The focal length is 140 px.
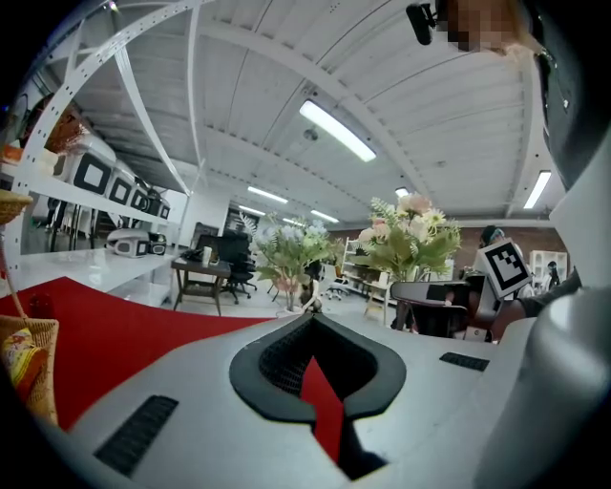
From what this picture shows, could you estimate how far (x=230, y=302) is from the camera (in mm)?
1984

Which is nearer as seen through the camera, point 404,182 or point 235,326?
point 235,326

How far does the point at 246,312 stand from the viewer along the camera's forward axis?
1850 mm

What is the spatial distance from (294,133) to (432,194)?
3191 millimetres

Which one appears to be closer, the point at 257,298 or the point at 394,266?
the point at 394,266

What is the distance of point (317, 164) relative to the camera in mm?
2785

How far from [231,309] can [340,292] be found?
3334 millimetres

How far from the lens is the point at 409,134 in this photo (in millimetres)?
1473

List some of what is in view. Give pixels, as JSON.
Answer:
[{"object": "vase flowers", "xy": [286, 249]}]

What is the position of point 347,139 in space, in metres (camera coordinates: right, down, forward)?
(0.501, -1.329, 1.565)

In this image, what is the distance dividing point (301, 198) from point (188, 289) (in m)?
4.12

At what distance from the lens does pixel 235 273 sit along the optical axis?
217.2 cm

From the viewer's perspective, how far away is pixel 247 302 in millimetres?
2189

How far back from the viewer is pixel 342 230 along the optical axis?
18.647ft

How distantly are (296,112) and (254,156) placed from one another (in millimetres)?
1460

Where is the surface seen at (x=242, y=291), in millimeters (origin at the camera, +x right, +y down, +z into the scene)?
(-1213, 883, 2458)

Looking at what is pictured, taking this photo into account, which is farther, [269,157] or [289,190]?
[289,190]

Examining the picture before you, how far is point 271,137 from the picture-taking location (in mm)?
2152
